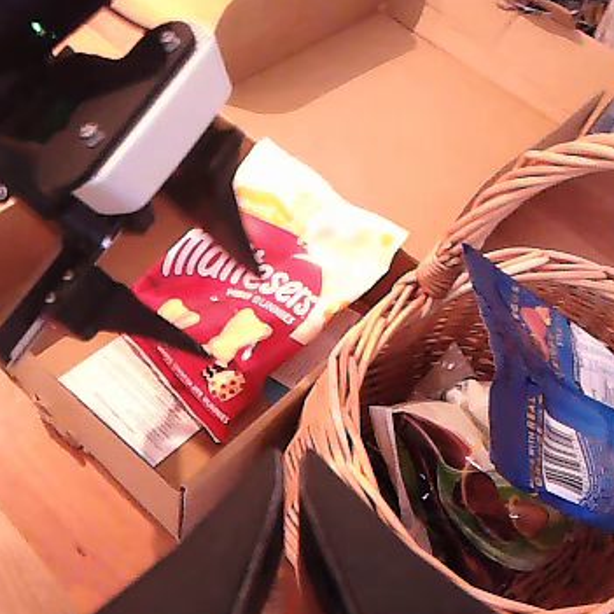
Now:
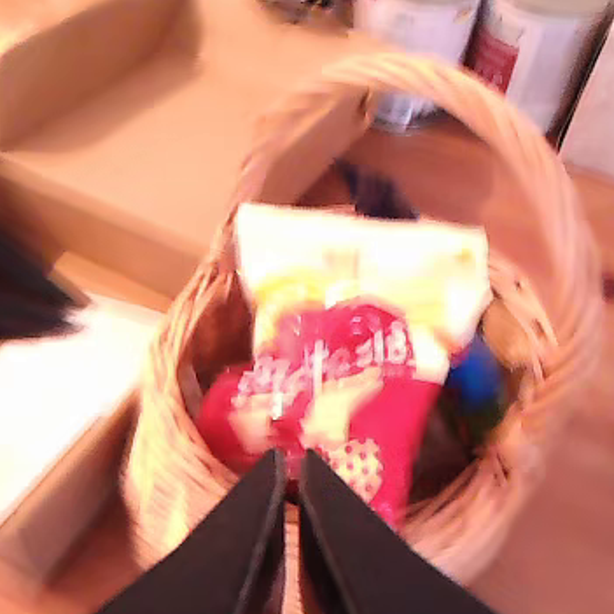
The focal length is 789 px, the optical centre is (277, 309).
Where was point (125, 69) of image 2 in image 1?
[345, 30]
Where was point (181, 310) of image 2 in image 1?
[375, 322]
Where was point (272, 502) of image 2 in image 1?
on the gripper
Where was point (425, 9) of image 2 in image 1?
out of view
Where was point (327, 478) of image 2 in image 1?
on the gripper
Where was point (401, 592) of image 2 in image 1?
on the gripper
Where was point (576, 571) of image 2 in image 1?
out of view
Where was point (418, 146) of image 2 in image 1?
out of view
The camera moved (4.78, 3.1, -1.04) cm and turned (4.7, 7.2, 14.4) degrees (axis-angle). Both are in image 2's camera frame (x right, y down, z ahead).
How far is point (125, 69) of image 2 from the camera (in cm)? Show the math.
In image 1: (345, 30)
Lens distortion: small
With the camera's turn undone = (345, 30) rotated by (-4.7, -7.2, -14.4) degrees = (184, 104)
Shift in x = 184 - 125 = 59 px
Pixels from centre = 184 - 277 = -93 px
Depth = (focal length · move right - pixels from centre · move ahead) / shift = (789 · 4.78 - (-93) · (-1.04)) / 59 = (3771.42 - 96.72) / 59 = 3674.7 / 59 = 62.3 cm
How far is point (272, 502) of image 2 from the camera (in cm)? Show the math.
In image 1: it moves with the camera, so can't triangulate
Estimated depth ≈ 10.8 cm
